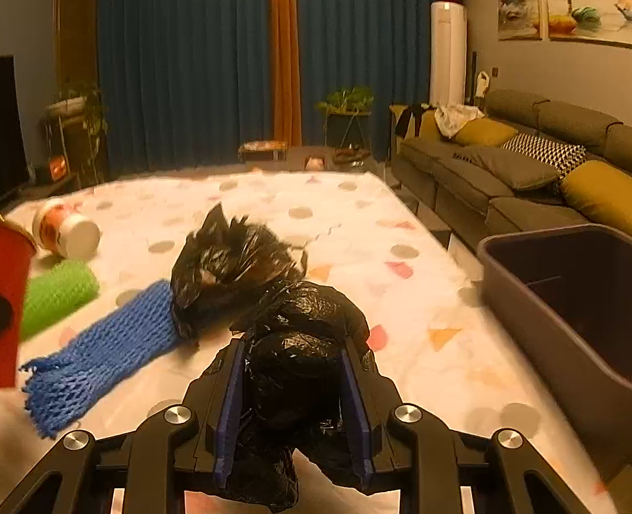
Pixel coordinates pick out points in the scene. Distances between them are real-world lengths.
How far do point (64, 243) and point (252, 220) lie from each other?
235 mm

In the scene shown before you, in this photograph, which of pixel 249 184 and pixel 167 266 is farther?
pixel 249 184

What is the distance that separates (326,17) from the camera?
2620 millimetres

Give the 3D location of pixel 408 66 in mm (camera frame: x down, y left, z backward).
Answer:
(-1854, -930, -2917)

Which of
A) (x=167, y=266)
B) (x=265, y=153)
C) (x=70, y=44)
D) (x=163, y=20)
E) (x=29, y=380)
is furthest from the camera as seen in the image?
(x=163, y=20)

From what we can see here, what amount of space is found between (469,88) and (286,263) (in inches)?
134.17

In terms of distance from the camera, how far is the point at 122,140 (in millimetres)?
2872

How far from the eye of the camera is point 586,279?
1.091 ft

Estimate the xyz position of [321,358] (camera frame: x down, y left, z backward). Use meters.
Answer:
(0.032, -0.002, -0.106)

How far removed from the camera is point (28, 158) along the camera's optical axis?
158.7cm

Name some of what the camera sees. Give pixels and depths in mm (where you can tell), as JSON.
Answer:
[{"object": "crumpled black plastic bag", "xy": [303, 309], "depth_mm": 119}, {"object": "grey bin", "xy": [598, 348]}, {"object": "white patterned cloth", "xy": [404, 292], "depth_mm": 304}, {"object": "blue foam net sleeve", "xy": [109, 348]}, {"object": "green foam net", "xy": [61, 292]}, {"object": "tipped white-and-orange cup", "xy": [66, 232], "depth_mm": 307}]

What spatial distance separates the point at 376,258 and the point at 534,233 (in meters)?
0.18

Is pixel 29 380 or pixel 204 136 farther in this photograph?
pixel 204 136

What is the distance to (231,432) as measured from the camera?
0.251 ft

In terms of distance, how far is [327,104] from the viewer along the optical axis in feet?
4.48

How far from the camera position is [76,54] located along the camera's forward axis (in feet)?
6.84

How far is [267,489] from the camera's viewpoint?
0.10 meters

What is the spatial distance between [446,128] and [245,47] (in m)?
1.88
